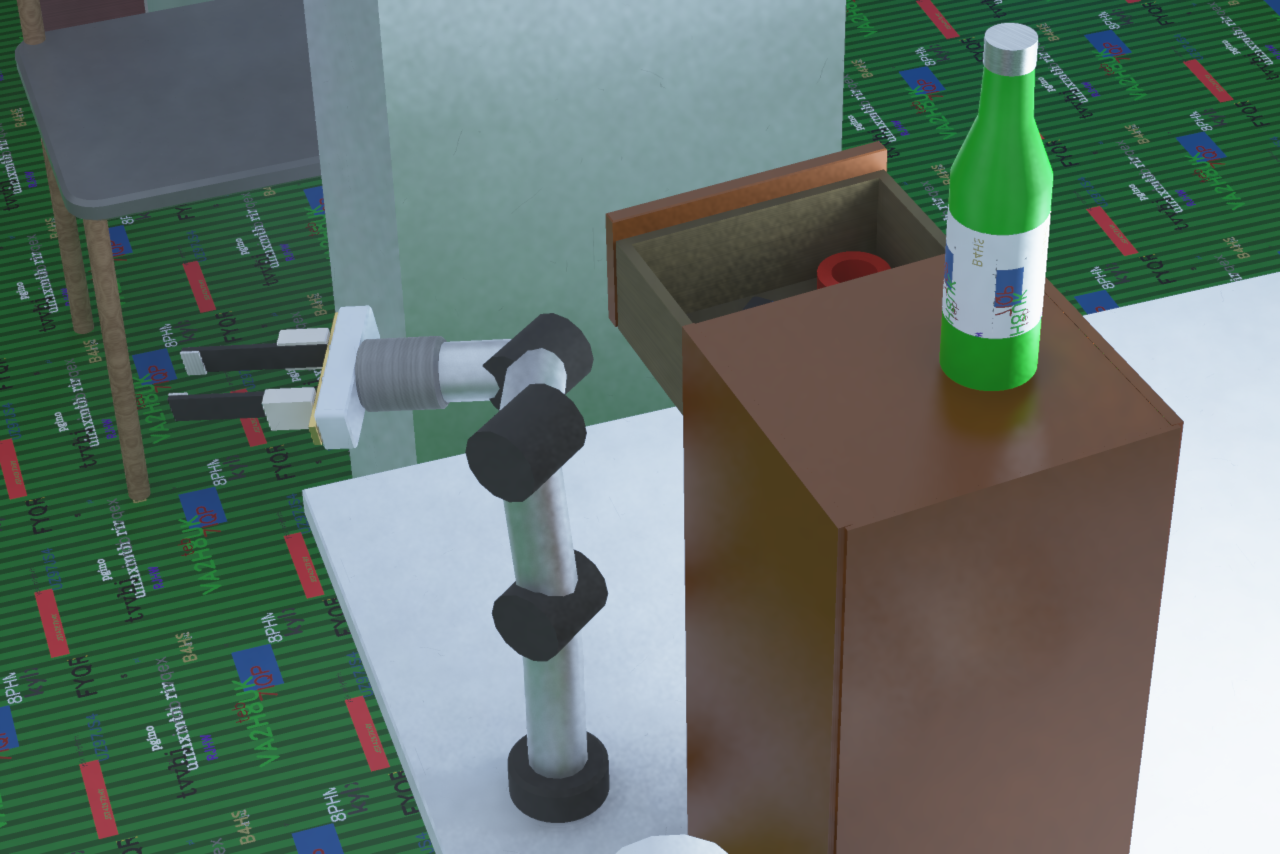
what is distance of the bottle @ (998,226) to the camera 1.7 meters.
Which of the two, pixel (524,787) or pixel (244,509), is further from the camera? Pixel (244,509).
Pixel (732,841): more than 4 meters from the lens or not? Reply YES or NO. NO.
